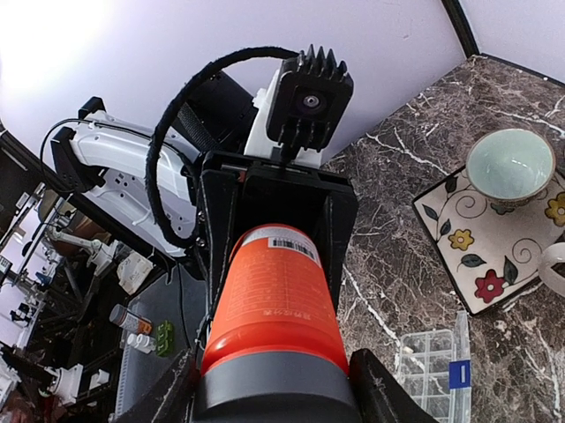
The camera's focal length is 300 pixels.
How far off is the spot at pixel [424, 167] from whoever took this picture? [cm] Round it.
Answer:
Somewhere near 47 centimeters.
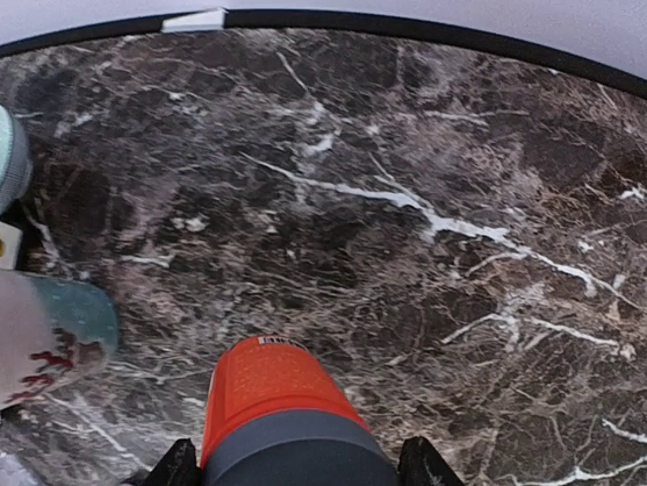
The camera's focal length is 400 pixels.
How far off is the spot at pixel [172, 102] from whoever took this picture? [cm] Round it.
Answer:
Somewhere near 29 centimeters.
